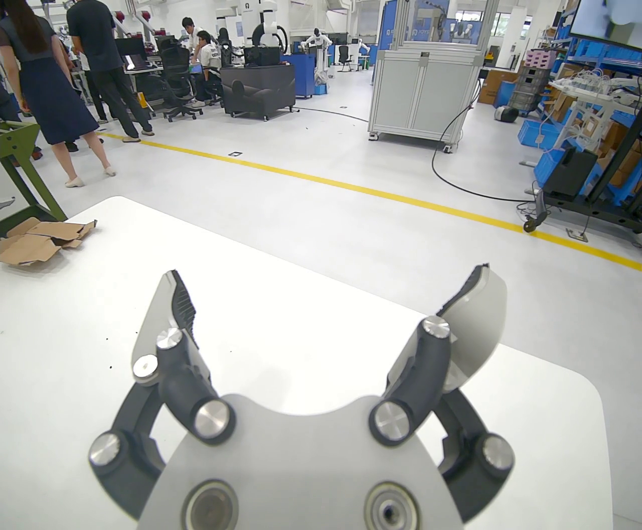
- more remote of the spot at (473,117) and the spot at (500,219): spot at (473,117)
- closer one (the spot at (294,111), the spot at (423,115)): spot at (423,115)
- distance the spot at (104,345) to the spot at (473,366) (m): 0.43
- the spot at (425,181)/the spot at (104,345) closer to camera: spot at (104,345)
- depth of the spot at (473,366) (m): 0.07
